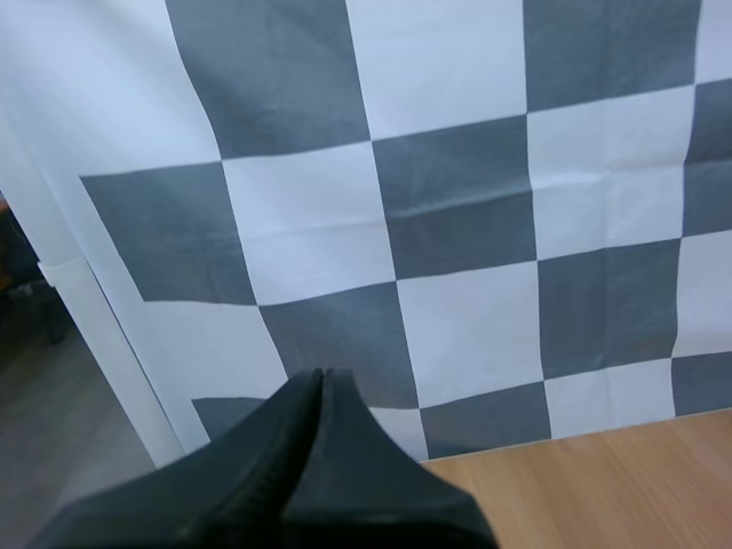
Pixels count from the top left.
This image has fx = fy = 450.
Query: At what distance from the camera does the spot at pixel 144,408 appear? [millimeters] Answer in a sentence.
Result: The spot at pixel 144,408 lies at roughly 588 mm from the camera.
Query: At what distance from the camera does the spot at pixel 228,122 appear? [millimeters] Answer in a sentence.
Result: The spot at pixel 228,122 lies at roughly 428 mm from the camera.
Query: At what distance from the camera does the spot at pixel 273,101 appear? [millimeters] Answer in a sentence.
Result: The spot at pixel 273,101 lies at roughly 423 mm from the camera.
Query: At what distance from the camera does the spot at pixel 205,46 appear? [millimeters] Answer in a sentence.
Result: The spot at pixel 205,46 lies at roughly 402 mm from the camera.
